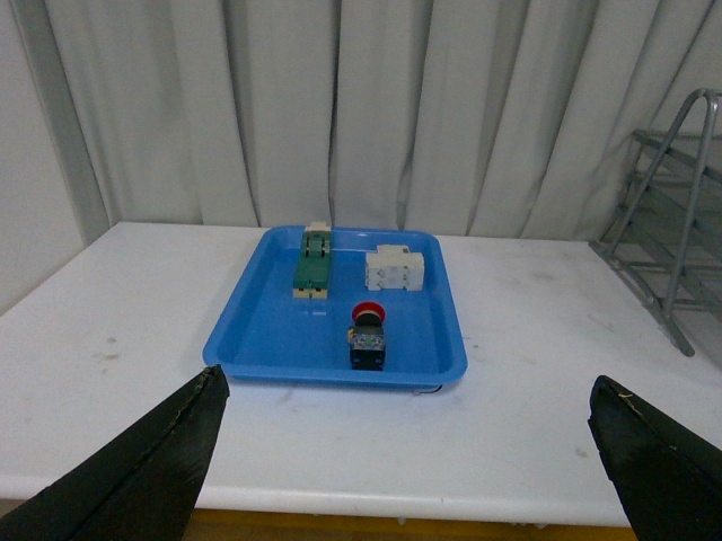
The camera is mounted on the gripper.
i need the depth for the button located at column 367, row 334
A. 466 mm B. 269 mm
A. 466 mm
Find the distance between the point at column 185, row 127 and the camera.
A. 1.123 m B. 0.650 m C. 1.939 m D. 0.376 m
B. 0.650 m
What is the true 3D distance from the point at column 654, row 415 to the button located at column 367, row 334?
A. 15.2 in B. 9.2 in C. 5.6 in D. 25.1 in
A. 15.2 in
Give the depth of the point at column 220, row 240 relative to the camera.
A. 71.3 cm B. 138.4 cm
A. 71.3 cm
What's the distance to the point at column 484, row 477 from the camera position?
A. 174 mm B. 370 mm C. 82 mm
B. 370 mm
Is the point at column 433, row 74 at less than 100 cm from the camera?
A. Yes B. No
A. Yes
